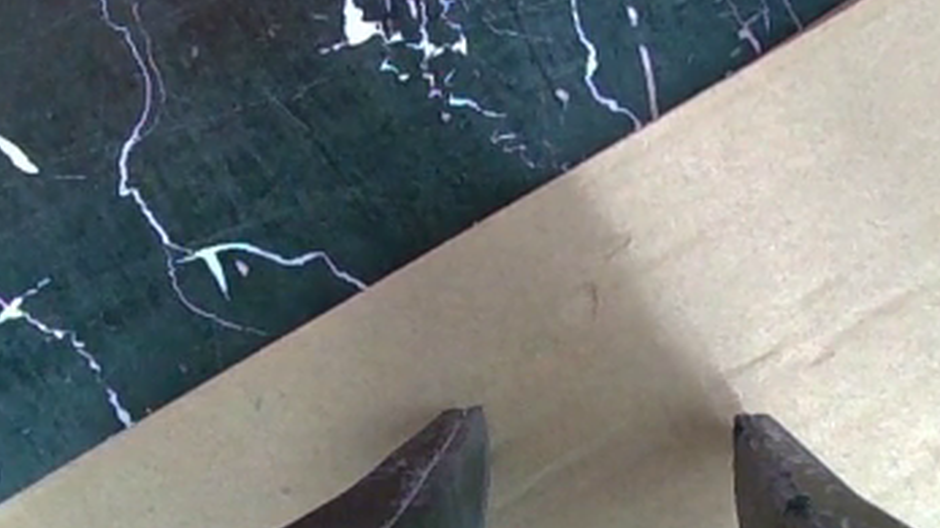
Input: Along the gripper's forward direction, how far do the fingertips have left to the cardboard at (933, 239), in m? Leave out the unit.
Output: 0.025
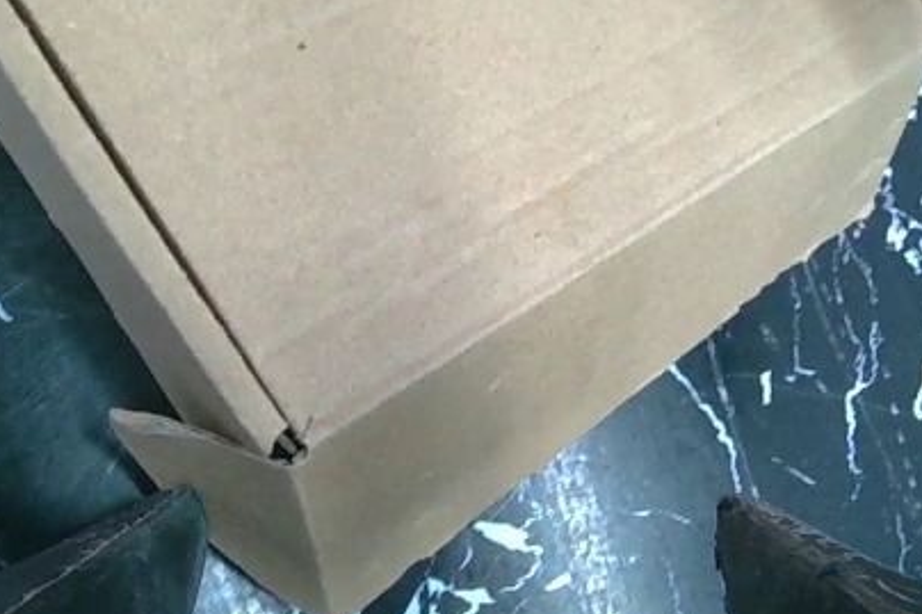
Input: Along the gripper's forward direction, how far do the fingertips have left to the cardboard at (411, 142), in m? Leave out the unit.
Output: 0.038
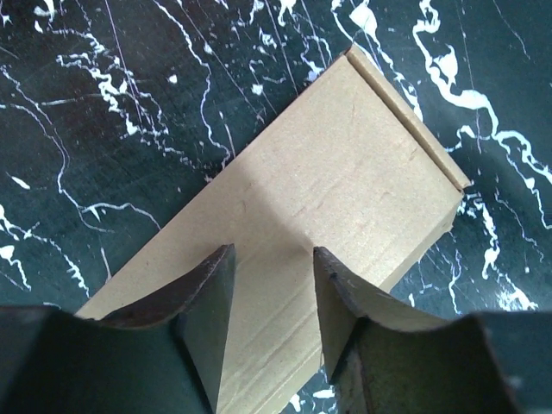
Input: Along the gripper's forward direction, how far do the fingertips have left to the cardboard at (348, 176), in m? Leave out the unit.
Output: 0.033
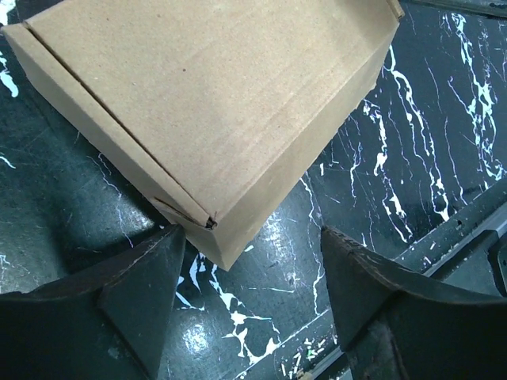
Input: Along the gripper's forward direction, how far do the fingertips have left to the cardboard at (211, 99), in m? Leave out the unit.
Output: 0.026
